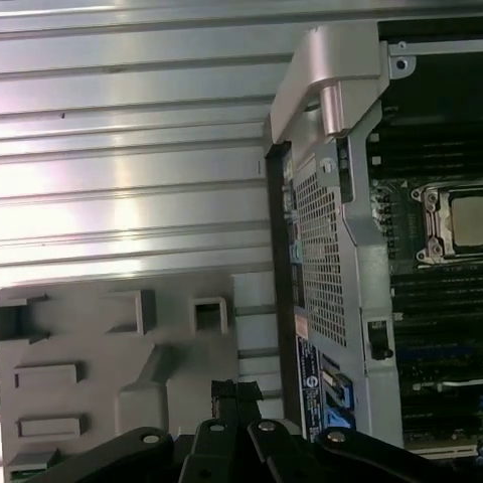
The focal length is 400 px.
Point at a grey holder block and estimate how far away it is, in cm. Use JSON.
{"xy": [62, 428], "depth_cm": 34.7}
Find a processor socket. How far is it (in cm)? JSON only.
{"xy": [469, 216], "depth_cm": 35.3}
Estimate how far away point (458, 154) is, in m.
0.360
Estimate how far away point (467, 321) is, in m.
0.356
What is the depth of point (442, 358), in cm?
32.9
